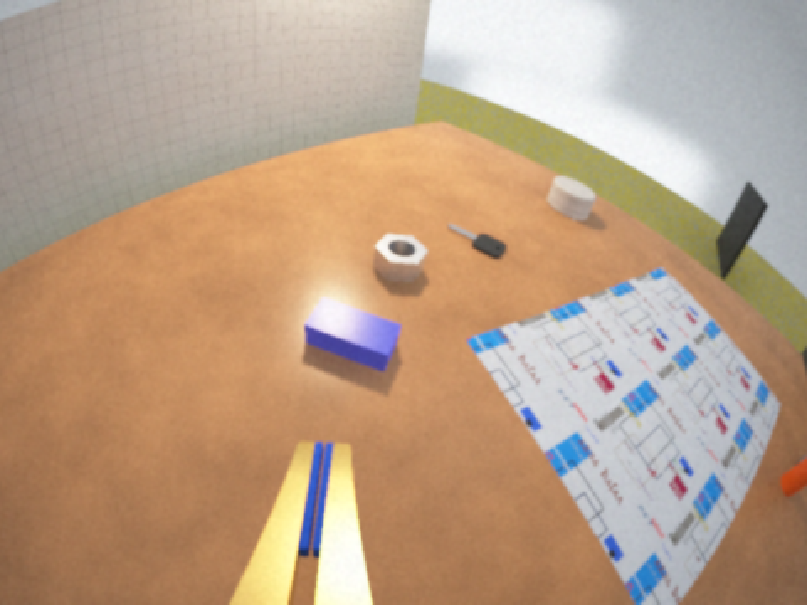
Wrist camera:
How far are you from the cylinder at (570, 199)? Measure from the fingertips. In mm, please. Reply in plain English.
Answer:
I estimate 374 millimetres.
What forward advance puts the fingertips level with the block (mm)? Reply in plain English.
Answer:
About 94 millimetres.
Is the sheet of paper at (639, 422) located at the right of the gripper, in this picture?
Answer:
yes
